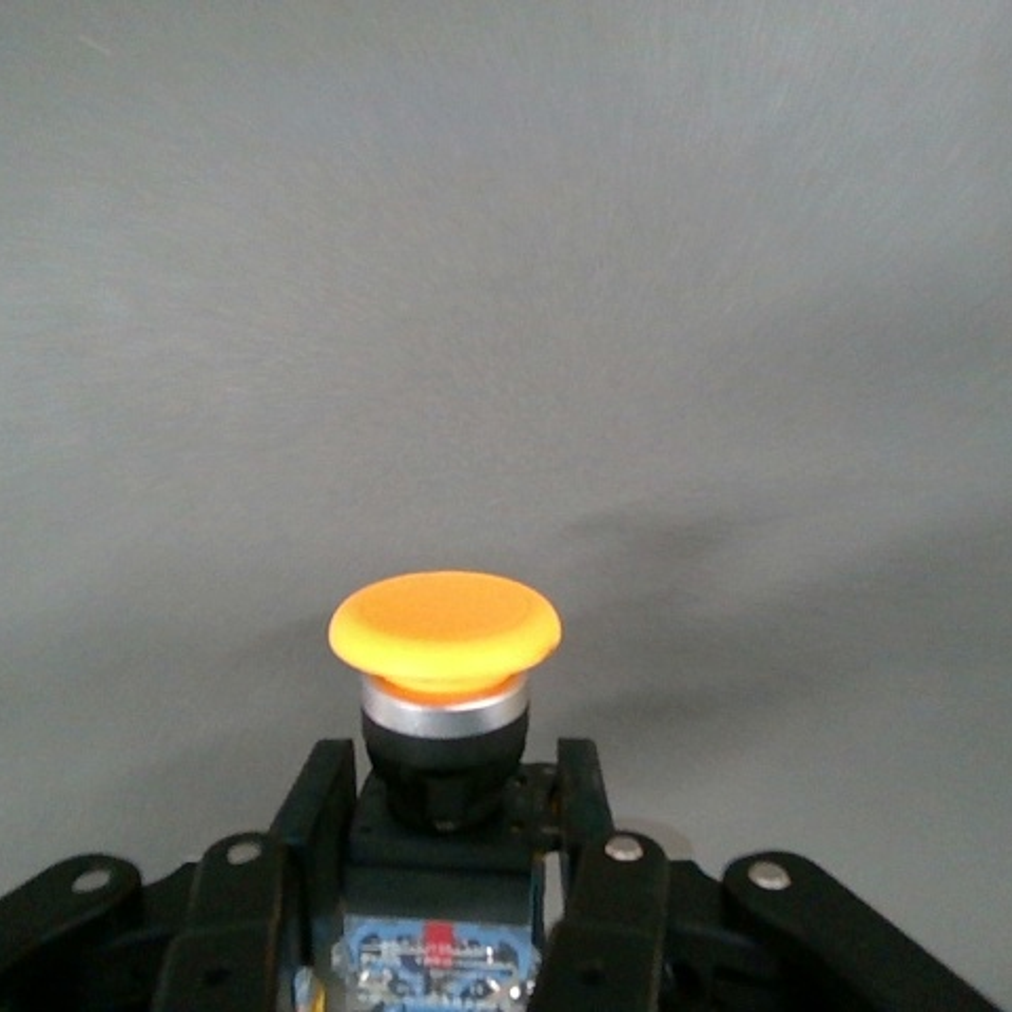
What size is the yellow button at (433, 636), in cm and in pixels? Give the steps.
Actual size ~ 3.7 cm
Edges: (329, 636), (559, 636)
Apparent size = 559 - 329 = 230 px
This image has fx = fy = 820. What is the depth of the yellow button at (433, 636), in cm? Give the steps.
Depth = focal length * actual size / apparent size = 820 * 3.7 / 230 = 13.2 cm
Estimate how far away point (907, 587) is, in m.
0.220
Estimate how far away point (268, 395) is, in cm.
21.7
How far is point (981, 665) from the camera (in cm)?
22.4
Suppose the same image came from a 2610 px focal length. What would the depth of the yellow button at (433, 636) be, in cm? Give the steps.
Depth = focal length * actual size / apparent size = 2610 * 3.7 / 230 = 42.0 cm
